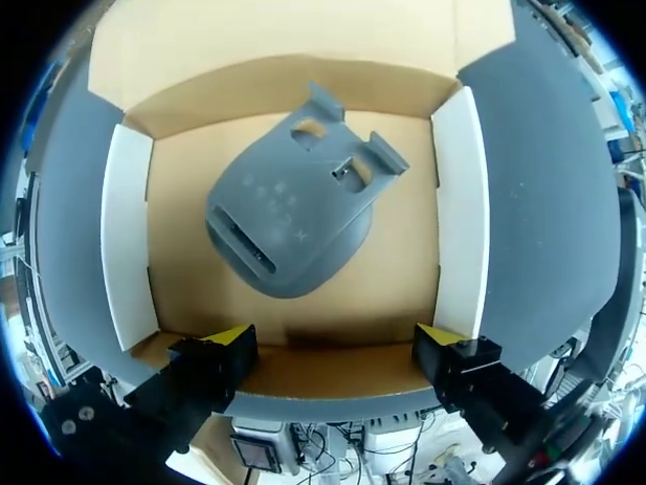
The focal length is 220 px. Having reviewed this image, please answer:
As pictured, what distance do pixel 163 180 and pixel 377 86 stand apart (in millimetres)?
152

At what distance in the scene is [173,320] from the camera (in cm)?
13.1

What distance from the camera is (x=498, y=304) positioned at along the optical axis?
11.6 cm

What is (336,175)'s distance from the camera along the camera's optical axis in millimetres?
114

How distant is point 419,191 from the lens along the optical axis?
0.121 m

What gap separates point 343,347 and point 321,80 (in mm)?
156

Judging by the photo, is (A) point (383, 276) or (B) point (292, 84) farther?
(A) point (383, 276)

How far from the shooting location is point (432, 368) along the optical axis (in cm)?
7.5

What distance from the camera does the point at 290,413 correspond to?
12.3 cm

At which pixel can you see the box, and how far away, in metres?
(450, 204), 0.107 metres

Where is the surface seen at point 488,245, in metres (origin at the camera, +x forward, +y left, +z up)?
(0.079, -0.074, -0.001)

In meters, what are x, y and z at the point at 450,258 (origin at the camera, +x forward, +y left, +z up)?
(0.109, -0.072, -0.008)

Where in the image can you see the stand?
(287,219)

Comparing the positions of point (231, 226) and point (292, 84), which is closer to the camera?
point (292, 84)

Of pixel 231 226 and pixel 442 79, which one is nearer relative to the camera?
pixel 442 79

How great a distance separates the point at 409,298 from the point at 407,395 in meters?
0.074

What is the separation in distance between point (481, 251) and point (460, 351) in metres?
0.047

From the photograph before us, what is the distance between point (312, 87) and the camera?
0.096m

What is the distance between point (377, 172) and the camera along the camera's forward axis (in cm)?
11.0
